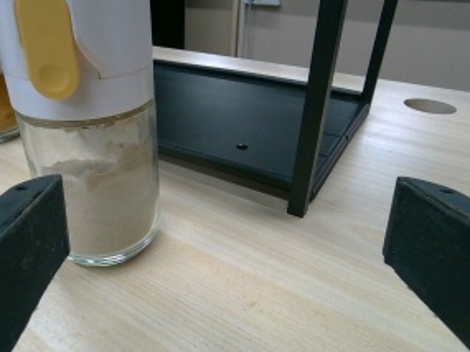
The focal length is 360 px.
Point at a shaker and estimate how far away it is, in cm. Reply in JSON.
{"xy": [71, 15], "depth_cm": 13.8}
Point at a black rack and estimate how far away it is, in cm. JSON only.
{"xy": [263, 128], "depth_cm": 35.0}
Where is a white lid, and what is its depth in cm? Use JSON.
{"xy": [104, 45], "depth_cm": 14.8}
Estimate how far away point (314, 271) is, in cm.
20.8
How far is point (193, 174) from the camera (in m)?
0.30
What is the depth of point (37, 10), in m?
0.13
